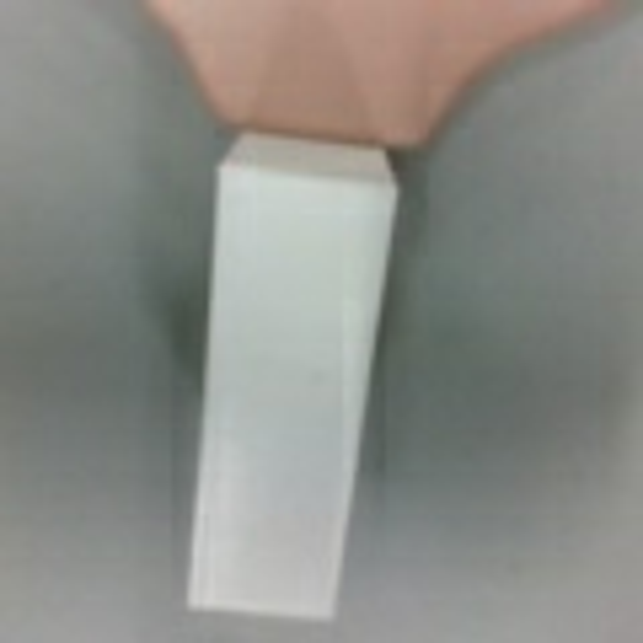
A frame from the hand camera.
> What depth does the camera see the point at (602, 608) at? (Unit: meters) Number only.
0.159
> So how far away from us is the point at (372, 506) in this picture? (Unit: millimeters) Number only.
151
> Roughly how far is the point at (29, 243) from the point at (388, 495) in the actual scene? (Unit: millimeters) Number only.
76
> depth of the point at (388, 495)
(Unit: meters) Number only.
0.150
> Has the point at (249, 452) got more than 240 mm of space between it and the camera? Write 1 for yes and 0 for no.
0
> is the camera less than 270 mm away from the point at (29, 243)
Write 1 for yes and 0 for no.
1
